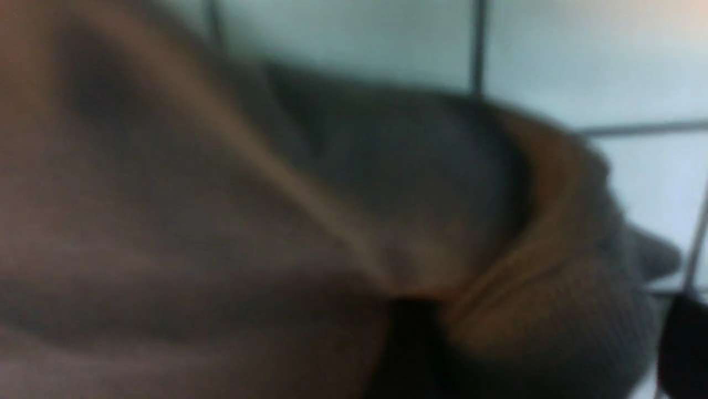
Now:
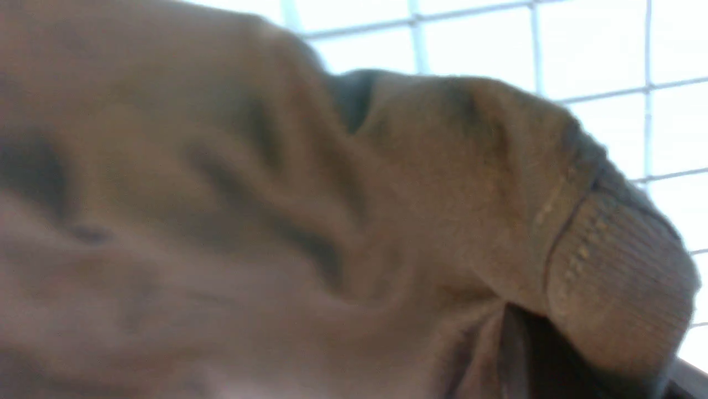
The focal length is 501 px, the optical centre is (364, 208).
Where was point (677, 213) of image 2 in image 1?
out of view
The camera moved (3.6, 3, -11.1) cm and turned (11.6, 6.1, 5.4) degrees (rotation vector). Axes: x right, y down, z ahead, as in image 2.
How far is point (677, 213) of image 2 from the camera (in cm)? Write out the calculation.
Same point in image 1: out of view, so can't triangulate
Depth ≈ 21.4 cm
